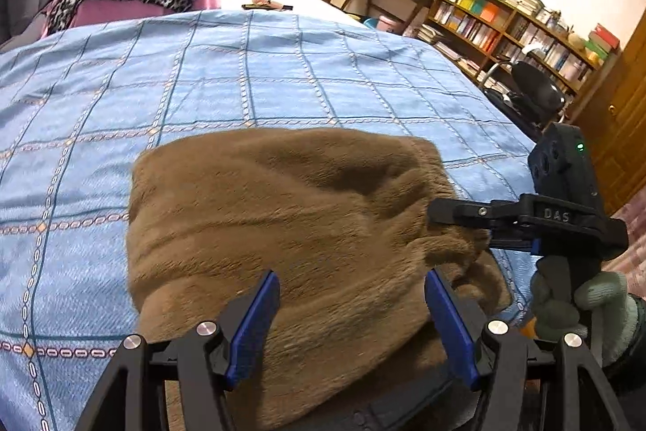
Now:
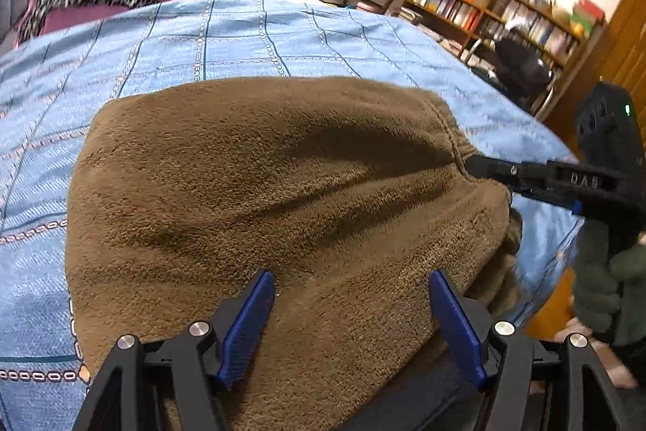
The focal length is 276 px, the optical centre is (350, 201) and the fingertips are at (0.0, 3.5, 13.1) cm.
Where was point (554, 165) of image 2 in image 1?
[530, 200]
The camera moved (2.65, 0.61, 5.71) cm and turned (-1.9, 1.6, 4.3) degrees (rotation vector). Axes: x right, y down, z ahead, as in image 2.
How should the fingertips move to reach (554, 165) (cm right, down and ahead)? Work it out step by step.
Same point in image 1: (530, 200)
Lens distortion: too large to triangulate
Depth by eye ≈ 14.4 cm
Right of the camera ≈ 13.4 cm
Down from the camera ≈ -2.4 cm
Offset = (right, down, depth) - fingertips = (13.4, -2.4, 14.4) - (0.0, 3.5, 13.1) = (13.4, -5.9, 1.3) cm
Between the fingers? no
